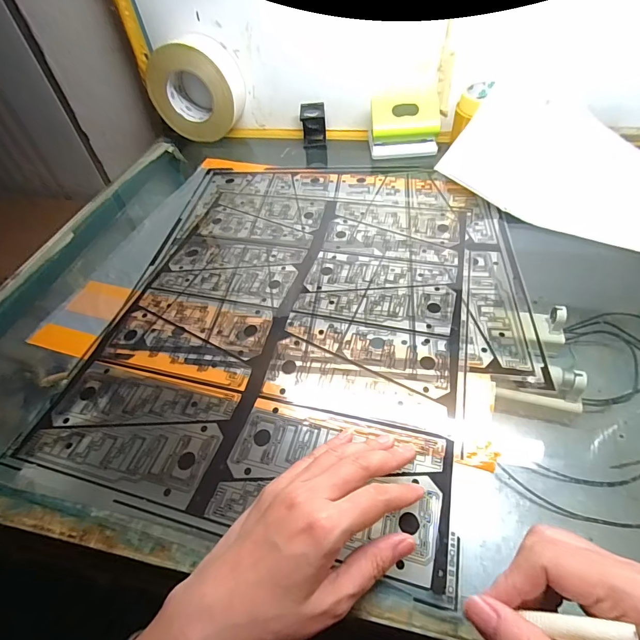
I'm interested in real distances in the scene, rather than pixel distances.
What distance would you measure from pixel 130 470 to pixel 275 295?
0.203 m

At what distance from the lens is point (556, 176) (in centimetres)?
46.9

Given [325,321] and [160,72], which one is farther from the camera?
[160,72]

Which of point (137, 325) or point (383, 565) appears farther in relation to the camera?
point (137, 325)

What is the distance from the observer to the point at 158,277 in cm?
42.6

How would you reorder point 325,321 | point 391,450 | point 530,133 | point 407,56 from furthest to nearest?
point 407,56, point 530,133, point 325,321, point 391,450

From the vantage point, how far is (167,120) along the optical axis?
634mm

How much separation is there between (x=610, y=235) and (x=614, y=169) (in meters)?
0.125

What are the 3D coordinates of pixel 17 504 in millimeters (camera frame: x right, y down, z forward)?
(-224, 137, 276)

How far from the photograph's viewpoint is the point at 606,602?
6.58 inches

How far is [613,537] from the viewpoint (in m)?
0.373

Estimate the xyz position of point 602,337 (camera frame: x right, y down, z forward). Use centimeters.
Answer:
(40.3, 2.5, 53.0)

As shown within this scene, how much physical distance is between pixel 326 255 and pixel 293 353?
142 mm

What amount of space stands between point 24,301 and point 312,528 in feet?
1.481

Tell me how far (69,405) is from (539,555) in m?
0.359

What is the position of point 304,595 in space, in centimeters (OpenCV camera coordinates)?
(-0.8, 14.3, 19.2)

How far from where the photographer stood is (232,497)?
0.265 m

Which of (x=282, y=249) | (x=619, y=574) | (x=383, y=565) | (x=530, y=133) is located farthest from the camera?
(x=530, y=133)

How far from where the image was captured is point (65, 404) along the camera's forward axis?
1.069ft

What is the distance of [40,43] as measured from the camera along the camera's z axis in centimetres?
70.6

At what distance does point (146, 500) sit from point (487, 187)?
1.573 ft

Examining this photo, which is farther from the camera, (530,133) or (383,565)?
(530,133)

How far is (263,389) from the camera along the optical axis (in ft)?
1.047
